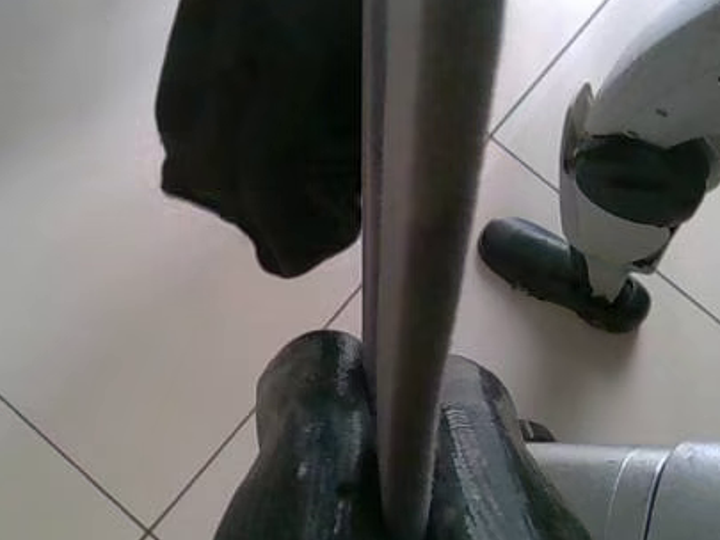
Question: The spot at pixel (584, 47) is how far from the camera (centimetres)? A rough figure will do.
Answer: 88

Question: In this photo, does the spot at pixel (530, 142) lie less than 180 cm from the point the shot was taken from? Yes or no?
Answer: Yes.

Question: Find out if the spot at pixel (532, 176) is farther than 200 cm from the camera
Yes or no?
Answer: No.

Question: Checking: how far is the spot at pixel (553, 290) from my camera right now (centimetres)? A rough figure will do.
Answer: 79

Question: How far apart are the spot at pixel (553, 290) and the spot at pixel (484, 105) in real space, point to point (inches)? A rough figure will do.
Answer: 30

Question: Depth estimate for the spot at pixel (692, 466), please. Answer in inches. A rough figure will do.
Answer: 10

